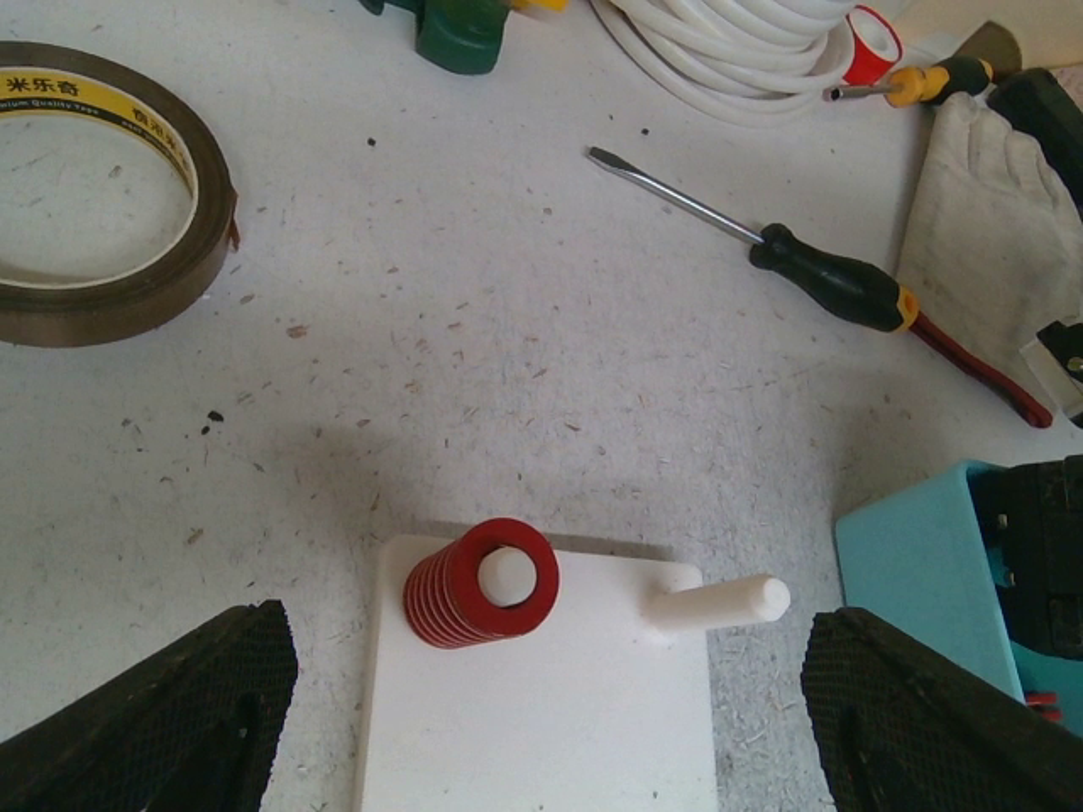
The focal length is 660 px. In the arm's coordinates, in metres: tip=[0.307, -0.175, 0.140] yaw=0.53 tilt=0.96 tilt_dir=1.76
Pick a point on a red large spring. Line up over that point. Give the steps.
Red large spring: at (483, 584)
Spot straight below the gripper: (390, 683)
Offset right in the picture ≈ 0.009 m
Offset up in the picture ≈ 0.020 m
Picture right, in the arm's axes = (cos(yaw), sin(yaw)) = (cos(0.53), sin(0.53)) = (0.863, 0.506)
Picture up, in the arm's axes = (-sin(yaw), cos(yaw)) = (-0.506, 0.863)
Move = offset right × picture right + offset up × picture up = 0.009 × (0.863, 0.506) + 0.020 × (-0.506, 0.863) = (-0.002, 0.022) m
Goal = tip + move = (0.307, -0.175) + (-0.002, 0.022) = (0.305, -0.153) m
Length of the move = √((-0.002)² + 0.022²) = 0.022 m
Lined up before moving (within 0.02 m)? 0.022 ≥ 0.02, so no
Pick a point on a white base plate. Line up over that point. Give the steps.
White base plate: at (542, 728)
Spot straight below the gripper: (390, 683)
Offset right in the picture ≈ 0.048 m
Offset up in the picture ≈ -0.012 m
Picture right, in the arm's axes = (cos(yaw), sin(yaw)) = (cos(0.53), sin(0.53)) = (0.863, 0.506)
Picture up, in the arm's axes = (-sin(yaw), cos(yaw)) = (-0.506, 0.863)
Move = offset right × picture right + offset up × picture up = 0.048 × (0.863, 0.506) + (-0.012) × (-0.506, 0.863) = (0.047, 0.014) m
Goal = tip + move = (0.307, -0.175) + (0.047, 0.014) = (0.354, -0.161) m
Length of the move = √(0.047² + 0.014²) = 0.049 m
Lined up before moving (within 0.02 m)? 0.049 ≥ 0.02, so no
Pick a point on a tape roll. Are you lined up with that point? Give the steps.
Tape roll: at (104, 186)
Spot straight below the gripper: (390, 683)
Offset right in the picture ≈ -0.112 m
Offset up in the picture ≈ 0.154 m
Picture right, in the arm's axes = (cos(yaw), sin(yaw)) = (cos(0.53), sin(0.53)) = (0.863, 0.506)
Picture up, in the arm's axes = (-sin(yaw), cos(yaw)) = (-0.506, 0.863)
Move = offset right × picture right + offset up × picture up = -0.112 × (0.863, 0.506) + 0.154 × (-0.506, 0.863) = (-0.175, 0.076) m
Goal = tip + move = (0.307, -0.175) + (-0.175, 0.076) = (0.132, -0.099) m
Length of the move = √((-0.175)² + 0.076²) = 0.191 m
Lined up (within 0.02 m)? 0.191 ≥ 0.02, so no
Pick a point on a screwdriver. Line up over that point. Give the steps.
Screwdriver: at (814, 273)
Spot straight below the gripper: (390, 683)
Offset right in the picture ≈ 0.197 m
Offset up in the picture ≈ 0.202 m
Picture right, in the arm's axes = (cos(yaw), sin(yaw)) = (cos(0.53), sin(0.53)) = (0.863, 0.506)
Picture up, in the arm's axes = (-sin(yaw), cos(yaw)) = (-0.506, 0.863)
Move = offset right × picture right + offset up × picture up = 0.197 × (0.863, 0.506) + 0.202 × (-0.506, 0.863) = (0.068, 0.274) m
Goal = tip + move = (0.307, -0.175) + (0.068, 0.274) = (0.375, 0.099) m
Length of the move = √(0.068² + 0.274²) = 0.282 m
Lined up before moving (within 0.02 m)? 0.282 ≥ 0.02, so no
